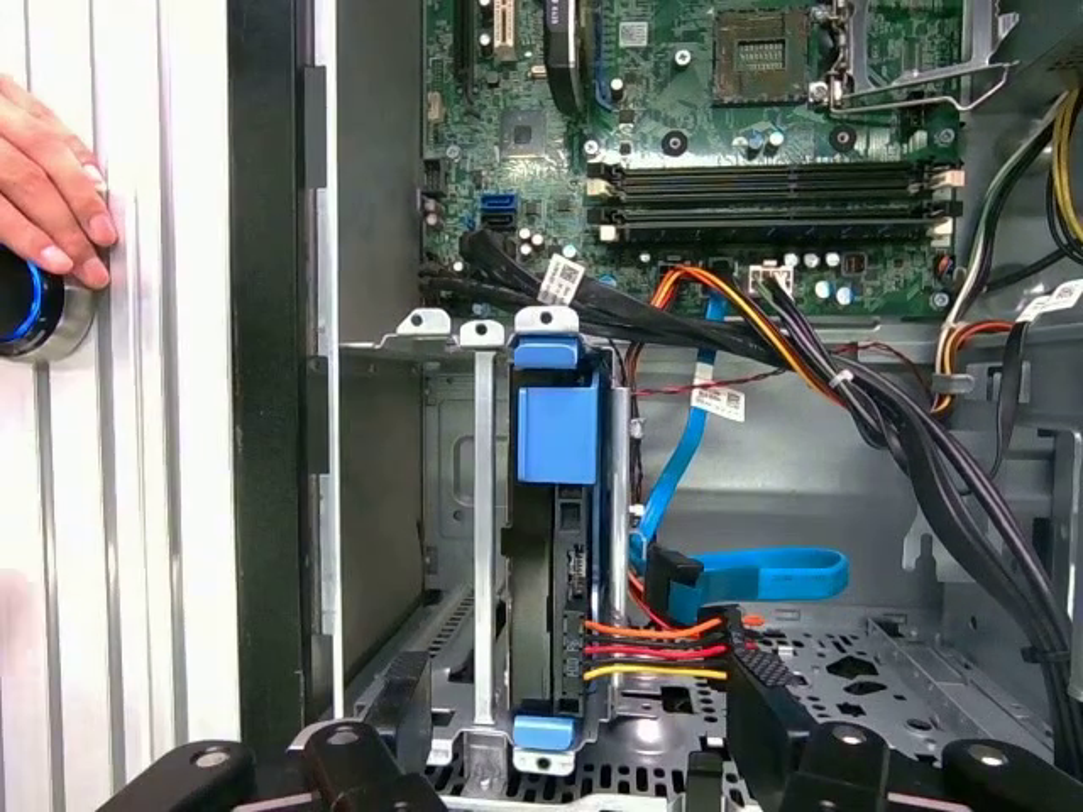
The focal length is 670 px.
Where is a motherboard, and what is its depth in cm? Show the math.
Position in the image: (637, 139)
Endpoints: (425, 154), (958, 159)
Size in the image = √((958 - 425)² + (159 - 154)²) = 533 px
Actual size ≈ 24.3 cm
Distance = focal length · actual size / size in the image = 670 · 24.3 / 533 = 30.5 cm
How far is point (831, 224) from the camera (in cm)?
28.3
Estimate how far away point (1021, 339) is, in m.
0.237
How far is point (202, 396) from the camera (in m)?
0.369
